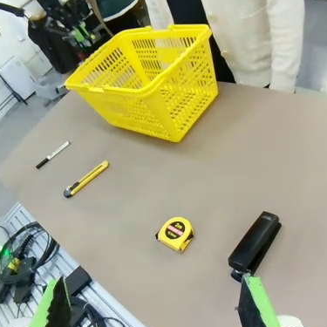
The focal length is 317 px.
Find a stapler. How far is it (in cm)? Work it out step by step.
Position in the image: (255, 242)
Edges: (233, 277), (275, 215)
Size in the image = √((275 − 233)² + (277 − 215)²) = 75 px
True size ≈ 12.0 cm
Distance from the camera = focal length × true size / size in the image = 317 × 12.0 / 75 = 50.7 cm
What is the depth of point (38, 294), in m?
0.855
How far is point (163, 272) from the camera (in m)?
0.556
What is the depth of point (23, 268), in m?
0.928
